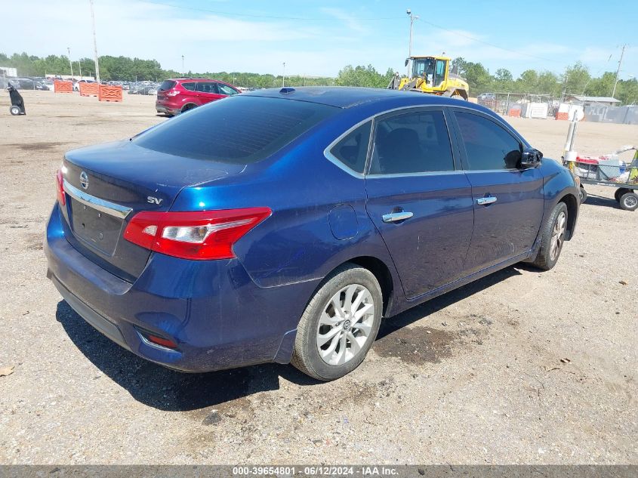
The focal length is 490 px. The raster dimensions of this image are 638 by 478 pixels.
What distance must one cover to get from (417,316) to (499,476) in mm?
1803

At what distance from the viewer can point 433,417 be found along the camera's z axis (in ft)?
9.39

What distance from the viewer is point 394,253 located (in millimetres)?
3172

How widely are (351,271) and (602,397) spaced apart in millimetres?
1852

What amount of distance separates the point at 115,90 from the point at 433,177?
38532 millimetres

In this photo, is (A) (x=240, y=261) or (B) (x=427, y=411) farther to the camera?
(B) (x=427, y=411)

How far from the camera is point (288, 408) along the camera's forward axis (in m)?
2.87

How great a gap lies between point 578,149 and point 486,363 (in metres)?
17.9

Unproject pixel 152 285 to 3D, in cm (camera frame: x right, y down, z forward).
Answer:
(-80, 22, 235)

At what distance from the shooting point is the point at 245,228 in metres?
2.39

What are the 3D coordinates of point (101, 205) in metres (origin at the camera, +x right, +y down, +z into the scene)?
(-1.17, -0.18, 2.63)

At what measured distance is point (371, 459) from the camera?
2.50 m

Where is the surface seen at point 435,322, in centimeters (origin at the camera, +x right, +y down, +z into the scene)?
(96, 69, 405)

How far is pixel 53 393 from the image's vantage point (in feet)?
9.34

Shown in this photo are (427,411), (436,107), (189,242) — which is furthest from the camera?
(436,107)

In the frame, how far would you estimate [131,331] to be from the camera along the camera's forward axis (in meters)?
2.49

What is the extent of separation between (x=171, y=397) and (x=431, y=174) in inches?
88.8

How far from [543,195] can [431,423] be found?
2849 millimetres

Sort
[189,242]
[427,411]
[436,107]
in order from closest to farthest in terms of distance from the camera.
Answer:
[189,242], [427,411], [436,107]

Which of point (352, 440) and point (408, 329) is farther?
point (408, 329)

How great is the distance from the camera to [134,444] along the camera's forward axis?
98.3 inches

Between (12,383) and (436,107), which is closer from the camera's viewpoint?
(12,383)

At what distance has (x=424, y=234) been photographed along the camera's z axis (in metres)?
3.37
